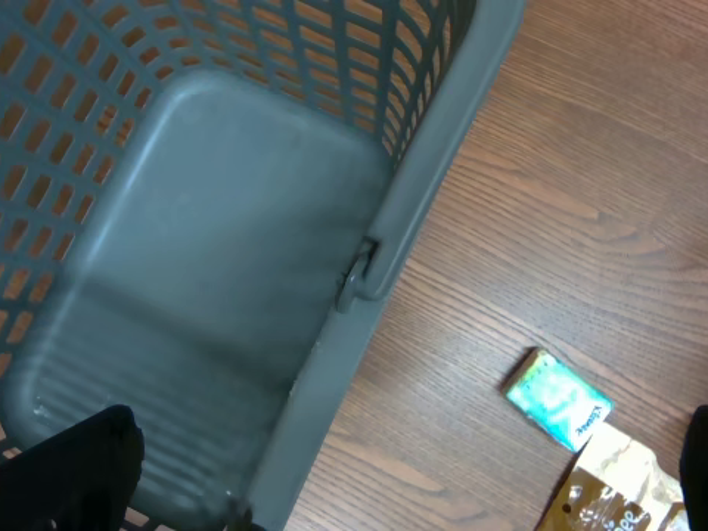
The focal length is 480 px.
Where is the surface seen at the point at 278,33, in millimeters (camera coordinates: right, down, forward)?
(-52, -160, 332)

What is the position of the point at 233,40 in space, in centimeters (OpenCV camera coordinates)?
(-9.2, -17.3, 37.4)

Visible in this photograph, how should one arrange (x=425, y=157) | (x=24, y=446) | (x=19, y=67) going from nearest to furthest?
(x=425, y=157)
(x=19, y=67)
(x=24, y=446)

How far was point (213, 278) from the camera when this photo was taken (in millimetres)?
427

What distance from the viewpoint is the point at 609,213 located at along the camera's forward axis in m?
0.42

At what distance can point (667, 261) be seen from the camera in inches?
16.37

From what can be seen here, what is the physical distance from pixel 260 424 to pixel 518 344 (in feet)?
0.77

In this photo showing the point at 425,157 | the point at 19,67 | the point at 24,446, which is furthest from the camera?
the point at 24,446

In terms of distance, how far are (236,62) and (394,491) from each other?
395mm

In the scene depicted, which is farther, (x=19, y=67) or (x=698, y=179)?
(x=698, y=179)

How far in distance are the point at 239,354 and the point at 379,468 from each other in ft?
0.52

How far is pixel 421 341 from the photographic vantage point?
0.43m

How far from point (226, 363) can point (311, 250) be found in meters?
0.12

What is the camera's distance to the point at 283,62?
1.233 feet

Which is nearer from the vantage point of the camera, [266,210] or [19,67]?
[19,67]

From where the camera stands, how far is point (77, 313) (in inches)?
17.01

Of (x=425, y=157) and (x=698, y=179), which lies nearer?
(x=425, y=157)

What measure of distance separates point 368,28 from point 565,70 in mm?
260

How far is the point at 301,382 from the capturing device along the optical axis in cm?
16.1

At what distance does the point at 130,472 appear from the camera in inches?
3.84

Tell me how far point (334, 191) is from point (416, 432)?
0.23 meters

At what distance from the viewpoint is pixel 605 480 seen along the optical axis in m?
0.38

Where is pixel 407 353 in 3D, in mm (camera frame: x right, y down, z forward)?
(48, 78, 427)
